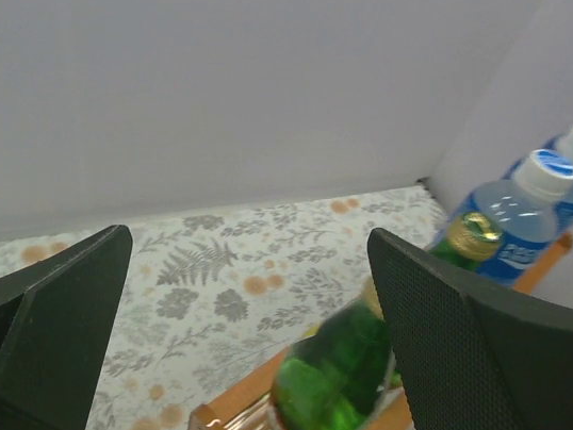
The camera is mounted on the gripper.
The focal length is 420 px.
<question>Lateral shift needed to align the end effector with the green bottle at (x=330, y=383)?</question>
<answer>Should be 4.9 cm to the right.</answer>
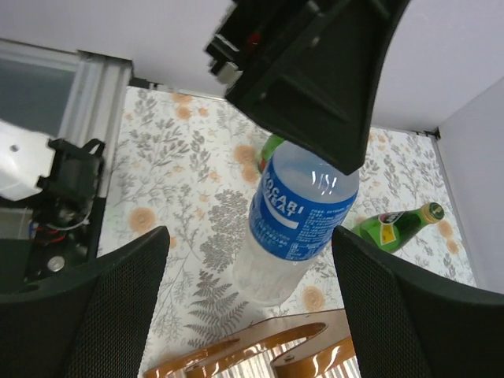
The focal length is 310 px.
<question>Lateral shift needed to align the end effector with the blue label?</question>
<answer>Should be 2.7 cm to the right.</answer>
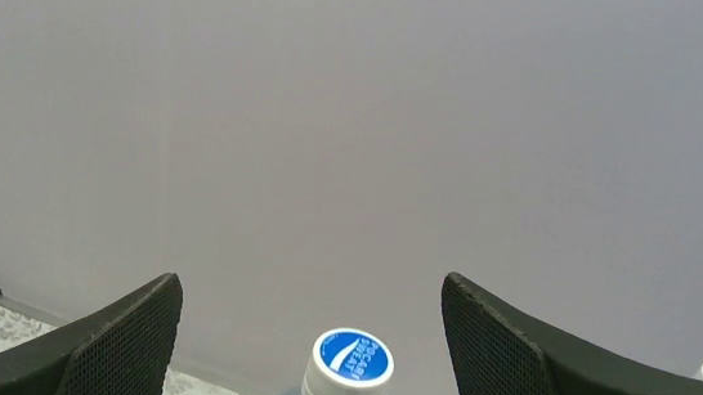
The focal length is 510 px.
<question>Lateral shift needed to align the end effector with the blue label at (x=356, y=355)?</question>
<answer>Should be 1.6 cm to the right.</answer>
